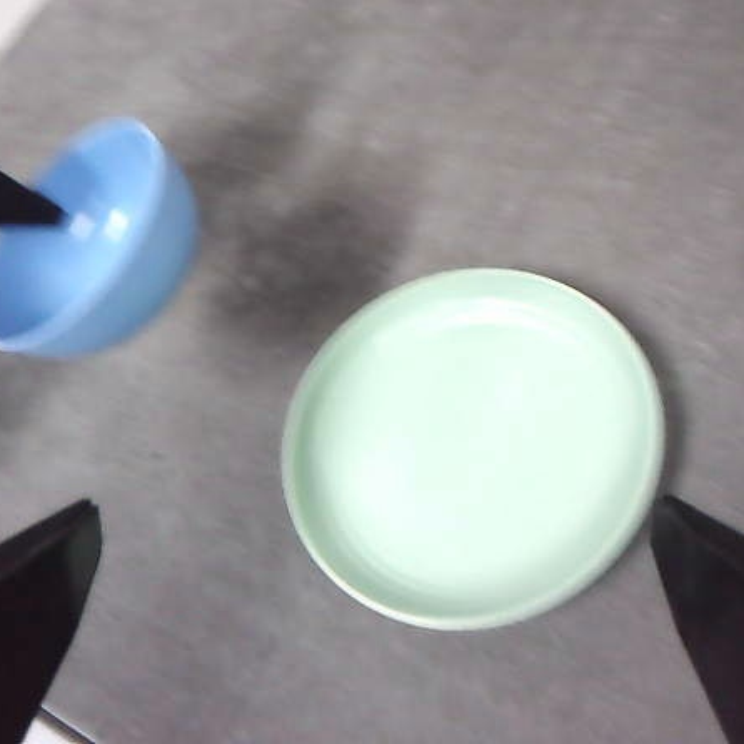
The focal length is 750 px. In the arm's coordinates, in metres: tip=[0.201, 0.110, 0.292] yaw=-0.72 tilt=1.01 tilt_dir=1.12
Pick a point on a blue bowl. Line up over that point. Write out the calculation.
Blue bowl: at (89, 246)
Spot straight below the gripper: (612, 727)
Gap right in the picture ≈ -0.246 m
Gap up in the picture ≈ 0.251 m
Picture right, in the arm's axes = (cos(yaw), sin(yaw)) = (cos(-0.72), sin(-0.72)) = (0.752, -0.659)
Picture up, in the arm's axes = (-sin(yaw), cos(yaw)) = (0.659, 0.752)
Move = gap right × picture right + gap up × picture up = -0.246 × (0.752, -0.659) + 0.251 × (0.659, 0.752) = (-0.020, 0.351) m
New position = tip + move = (0.201, 0.110) + (-0.020, 0.351) = (0.181, 0.461) m
Length of the move = √((-0.020)² + 0.351²) = 0.352 m
Lined up to begin with (within 0.02 m)? 0.352 ≥ 0.02, so no
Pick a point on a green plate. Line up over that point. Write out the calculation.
Green plate: at (477, 441)
Spot straight below the gripper: (612, 727)
Gap right in the picture ≈ -0.047 m
Gap up in the picture ≈ 0.138 m
Picture right, in the arm's axes = (cos(yaw), sin(yaw)) = (cos(-0.72), sin(-0.72)) = (0.752, -0.659)
Picture up, in the arm's axes = (-sin(yaw), cos(yaw)) = (0.659, 0.752)
Move = gap right × picture right + gap up × picture up = -0.047 × (0.752, -0.659) + 0.138 × (0.659, 0.752) = (0.056, 0.135) m
New position = tip + move = (0.201, 0.110) + (0.056, 0.135) = (0.257, 0.245) m
Length of the move = √(0.056² + 0.135²) = 0.146 m
Lined up to begin with (within 0.02 m)? 0.146 ≥ 0.02, so no
